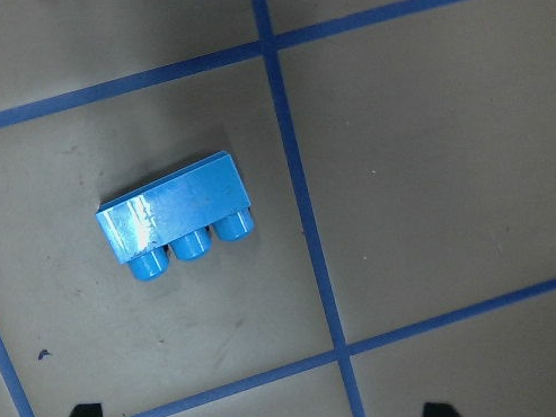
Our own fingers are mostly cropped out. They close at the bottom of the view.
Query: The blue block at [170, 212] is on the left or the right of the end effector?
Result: Left.
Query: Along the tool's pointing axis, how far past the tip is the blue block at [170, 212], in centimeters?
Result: 18.3 centimeters.
